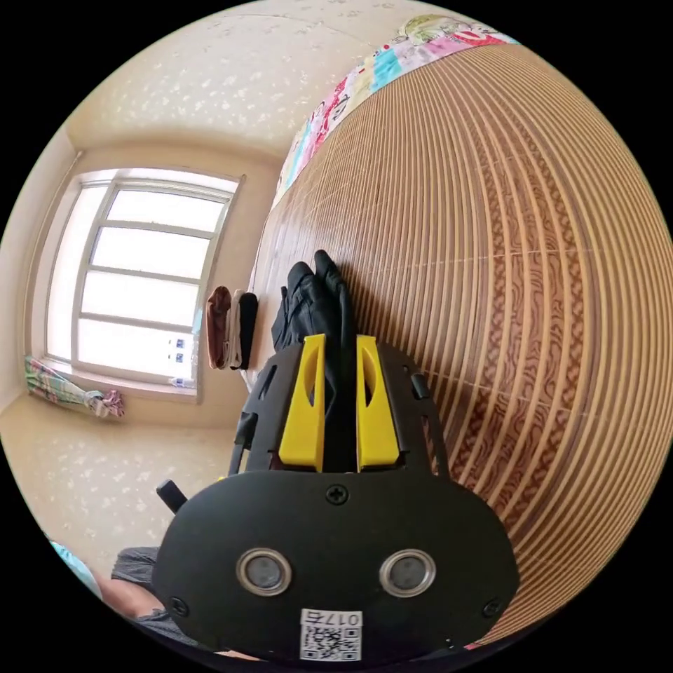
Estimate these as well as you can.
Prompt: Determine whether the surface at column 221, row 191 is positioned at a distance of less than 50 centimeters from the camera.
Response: No.

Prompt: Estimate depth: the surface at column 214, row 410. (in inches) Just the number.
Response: 57.3

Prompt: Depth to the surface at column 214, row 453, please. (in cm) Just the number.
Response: 118.9

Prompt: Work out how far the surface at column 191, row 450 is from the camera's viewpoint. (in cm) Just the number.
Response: 113.8

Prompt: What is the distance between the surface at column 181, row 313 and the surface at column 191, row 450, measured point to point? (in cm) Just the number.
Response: 109.7

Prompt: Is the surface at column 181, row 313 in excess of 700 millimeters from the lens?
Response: Yes.

